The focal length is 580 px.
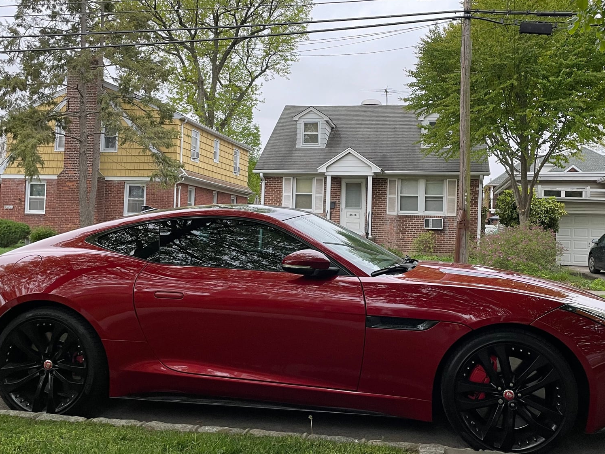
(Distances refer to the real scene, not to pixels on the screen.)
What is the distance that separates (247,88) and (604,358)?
3773 centimetres

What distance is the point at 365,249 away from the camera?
416 cm

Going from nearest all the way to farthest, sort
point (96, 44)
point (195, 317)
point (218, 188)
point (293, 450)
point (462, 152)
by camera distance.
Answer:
point (293, 450) < point (195, 317) < point (462, 152) < point (96, 44) < point (218, 188)

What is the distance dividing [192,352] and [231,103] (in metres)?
36.2

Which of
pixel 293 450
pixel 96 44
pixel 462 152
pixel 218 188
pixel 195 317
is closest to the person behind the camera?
pixel 293 450

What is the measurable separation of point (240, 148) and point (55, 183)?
1199 centimetres

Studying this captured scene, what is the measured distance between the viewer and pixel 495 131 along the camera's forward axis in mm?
17577

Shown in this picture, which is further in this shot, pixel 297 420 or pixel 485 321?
pixel 297 420

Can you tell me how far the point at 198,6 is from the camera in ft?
113

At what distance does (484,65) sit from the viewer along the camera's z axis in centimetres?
1740

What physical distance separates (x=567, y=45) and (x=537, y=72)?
111 cm

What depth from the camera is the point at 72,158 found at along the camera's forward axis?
25479mm

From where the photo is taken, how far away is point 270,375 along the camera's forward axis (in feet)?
12.0

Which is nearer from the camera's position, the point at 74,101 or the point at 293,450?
the point at 293,450

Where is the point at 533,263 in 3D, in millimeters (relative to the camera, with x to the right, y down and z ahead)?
(5872, 914, 14461)

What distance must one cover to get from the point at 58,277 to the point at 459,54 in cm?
1678

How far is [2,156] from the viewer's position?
33176mm

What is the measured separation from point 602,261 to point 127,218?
1683 cm

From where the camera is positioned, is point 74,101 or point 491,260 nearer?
point 491,260

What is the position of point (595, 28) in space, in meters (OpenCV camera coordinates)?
(3.23, -2.18, 6.18)

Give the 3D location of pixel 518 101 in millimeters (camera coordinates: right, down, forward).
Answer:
(6824, -3975, 17893)

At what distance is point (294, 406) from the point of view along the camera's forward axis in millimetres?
3656

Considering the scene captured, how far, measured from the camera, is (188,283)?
150 inches
